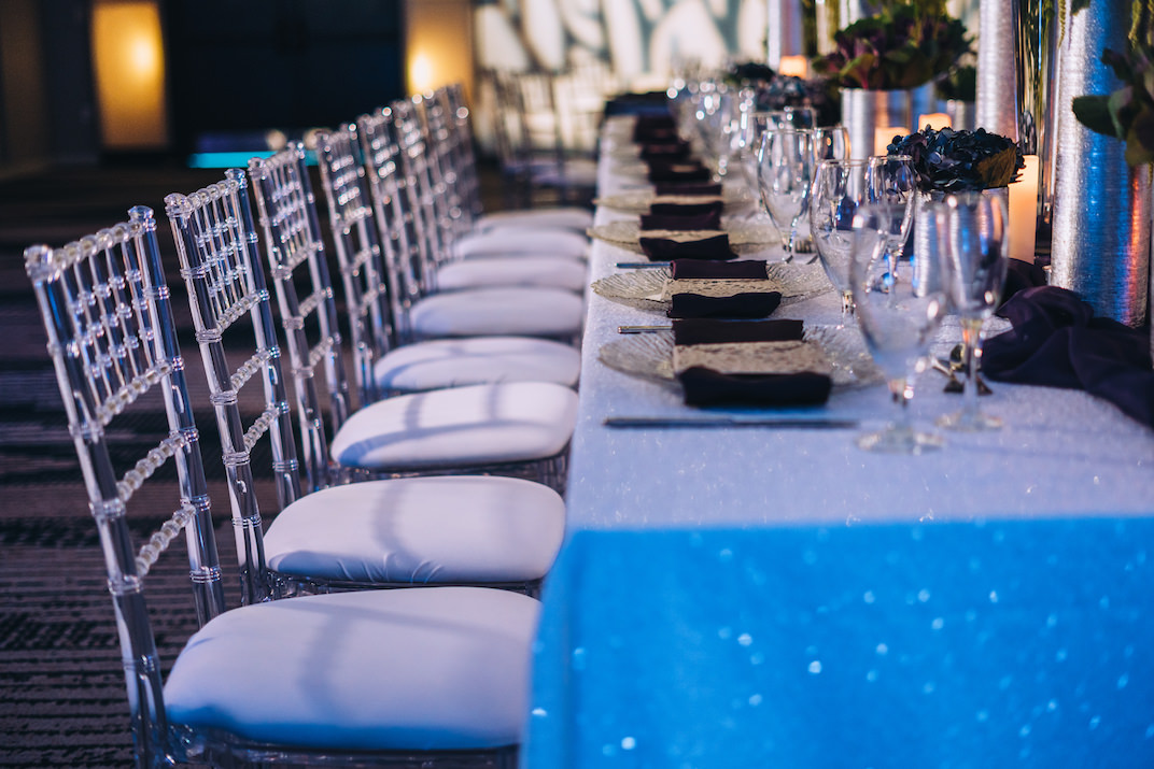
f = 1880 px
the lit candle at <1024, 211> distance from viewpoint - 2.43 m.
the wine glass at <894, 323> width (real) - 0.08 m.
max-extent winner the textured glass plate at <660, 355> vs the white seat cushion at <362, 670> - The white seat cushion.
larger object (the silverware at <733, 421> vs the lit candle at <1024, 211>) - The silverware.
the wine glass at <894, 323> major axis length - 0.24 m.
